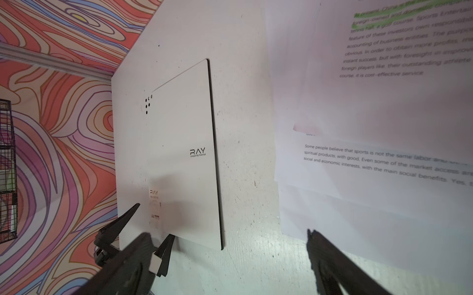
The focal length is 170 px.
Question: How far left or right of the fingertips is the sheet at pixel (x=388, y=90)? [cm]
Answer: 13.8 to the right

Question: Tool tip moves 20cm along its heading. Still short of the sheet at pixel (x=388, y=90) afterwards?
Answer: No.

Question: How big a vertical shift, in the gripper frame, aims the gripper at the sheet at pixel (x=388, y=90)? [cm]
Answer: 6.4 up

